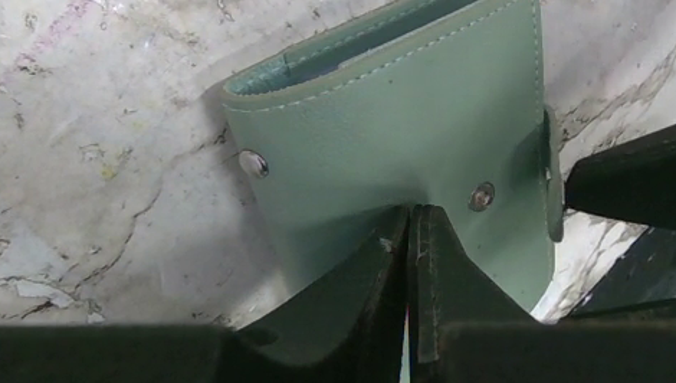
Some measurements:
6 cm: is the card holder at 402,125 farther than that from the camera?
yes
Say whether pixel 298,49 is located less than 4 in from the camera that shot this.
no
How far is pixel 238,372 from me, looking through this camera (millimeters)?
40 mm
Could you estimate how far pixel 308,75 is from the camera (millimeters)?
134 mm
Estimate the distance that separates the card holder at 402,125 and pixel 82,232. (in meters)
0.065 m
